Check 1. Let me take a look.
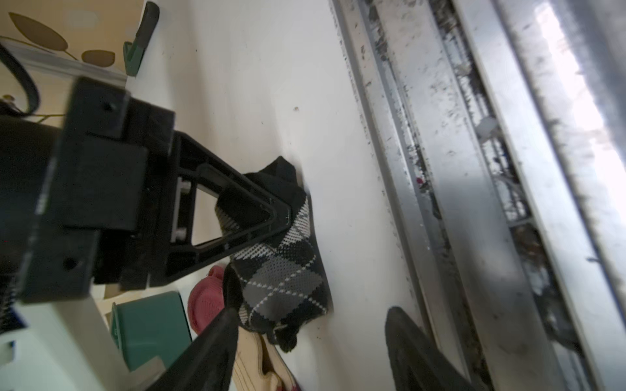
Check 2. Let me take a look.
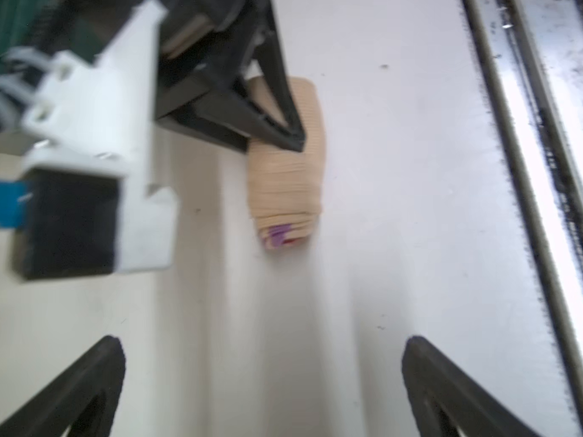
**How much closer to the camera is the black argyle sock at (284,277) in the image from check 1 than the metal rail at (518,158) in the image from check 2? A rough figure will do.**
21 mm

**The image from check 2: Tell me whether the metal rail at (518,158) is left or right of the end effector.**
right

